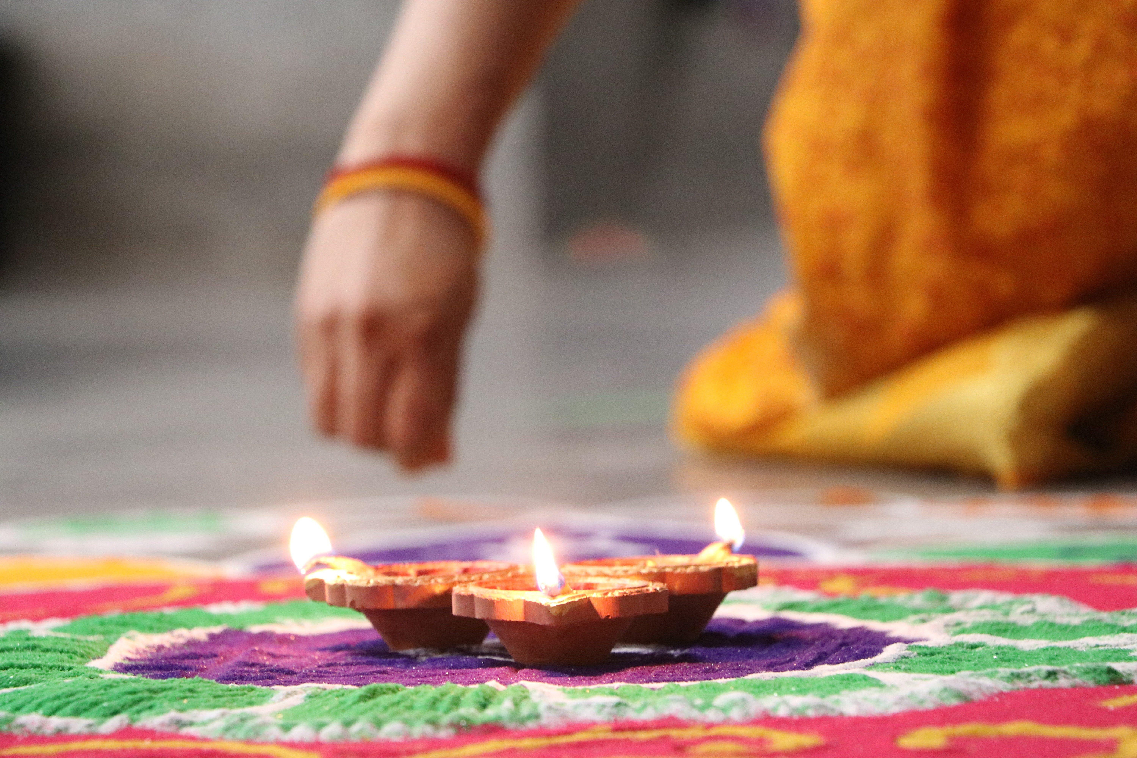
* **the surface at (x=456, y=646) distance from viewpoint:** 55.9 centimetres.
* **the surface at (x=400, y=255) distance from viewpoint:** 73.9 centimetres.
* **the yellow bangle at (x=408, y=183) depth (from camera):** 76.6 centimetres.
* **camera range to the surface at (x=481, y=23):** 80.6 centimetres.
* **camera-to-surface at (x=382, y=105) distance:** 80.1 centimetres.
